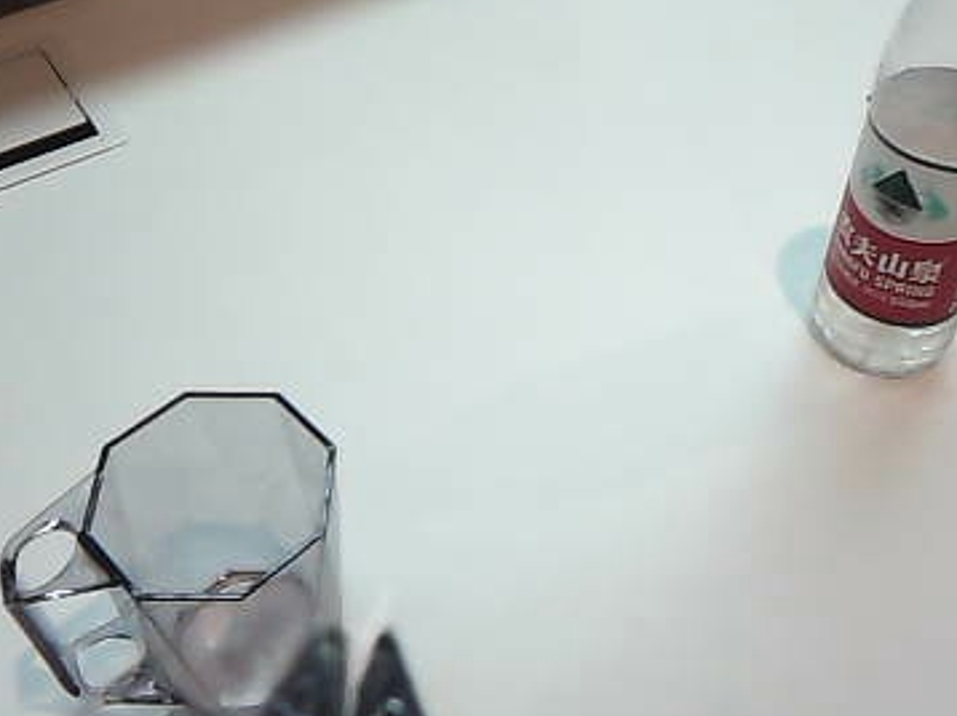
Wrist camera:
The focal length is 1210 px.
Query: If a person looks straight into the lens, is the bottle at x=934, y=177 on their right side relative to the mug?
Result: no
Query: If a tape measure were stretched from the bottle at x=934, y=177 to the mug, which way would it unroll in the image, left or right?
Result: left
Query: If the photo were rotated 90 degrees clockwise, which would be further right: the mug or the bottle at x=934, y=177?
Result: the bottle
